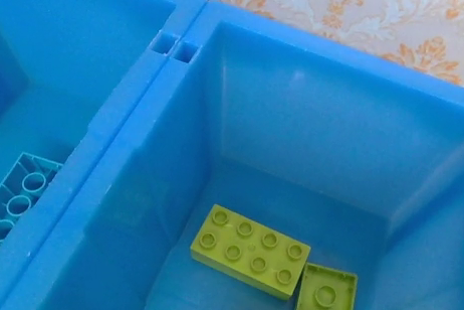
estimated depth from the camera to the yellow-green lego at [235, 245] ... 226 mm
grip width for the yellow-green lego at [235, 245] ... 33 mm
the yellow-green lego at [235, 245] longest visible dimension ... 63 mm
